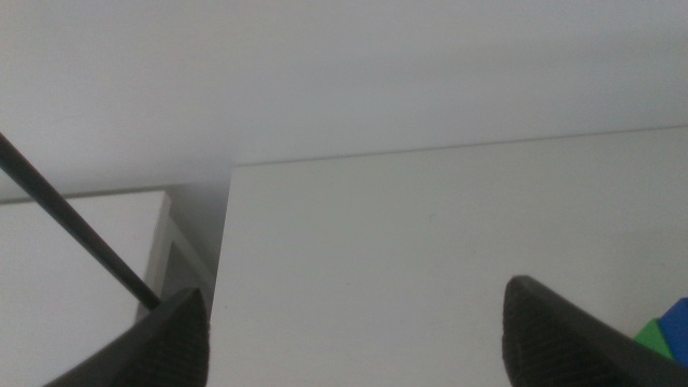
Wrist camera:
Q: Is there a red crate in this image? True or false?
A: False
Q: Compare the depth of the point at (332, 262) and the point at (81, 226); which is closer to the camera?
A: The point at (81, 226)
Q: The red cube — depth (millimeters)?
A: No red cube in view
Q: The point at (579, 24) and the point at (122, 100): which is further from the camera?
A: The point at (122, 100)
